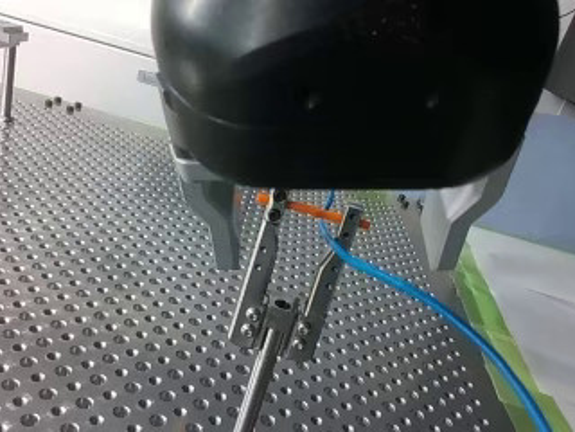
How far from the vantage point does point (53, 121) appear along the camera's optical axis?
71.9 centimetres

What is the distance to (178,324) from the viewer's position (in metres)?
0.383

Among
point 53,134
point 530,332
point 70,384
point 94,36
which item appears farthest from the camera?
point 94,36

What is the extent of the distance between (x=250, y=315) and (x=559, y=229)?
2.871 ft

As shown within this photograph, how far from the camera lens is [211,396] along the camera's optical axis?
322mm

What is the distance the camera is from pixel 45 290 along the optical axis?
1.232 feet

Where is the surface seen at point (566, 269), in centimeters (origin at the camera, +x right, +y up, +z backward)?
(39.3, -7.5, -76.4)

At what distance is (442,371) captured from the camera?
1.364 ft

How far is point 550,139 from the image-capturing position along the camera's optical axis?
1146 millimetres

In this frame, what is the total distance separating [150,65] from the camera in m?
1.253

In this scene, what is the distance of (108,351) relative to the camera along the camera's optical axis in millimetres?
336

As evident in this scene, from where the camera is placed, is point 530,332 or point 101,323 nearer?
point 101,323

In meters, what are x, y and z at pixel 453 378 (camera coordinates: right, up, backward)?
(0.126, -0.124, -0.411)

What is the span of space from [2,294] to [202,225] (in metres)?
0.215

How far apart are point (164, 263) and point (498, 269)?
1.387ft

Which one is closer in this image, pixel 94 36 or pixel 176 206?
pixel 176 206

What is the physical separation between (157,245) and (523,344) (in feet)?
1.137
